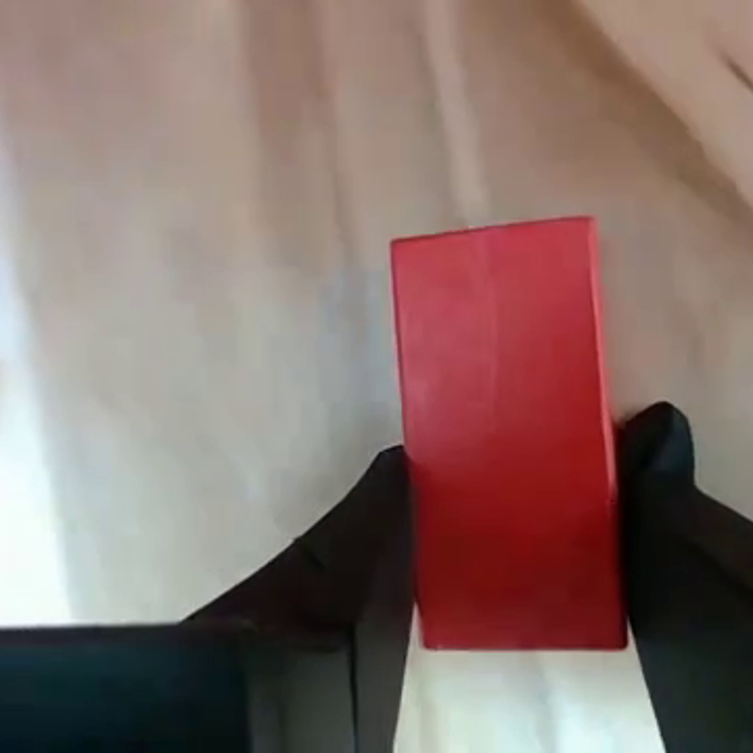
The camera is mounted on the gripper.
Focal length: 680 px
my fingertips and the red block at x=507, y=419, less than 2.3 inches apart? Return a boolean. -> True
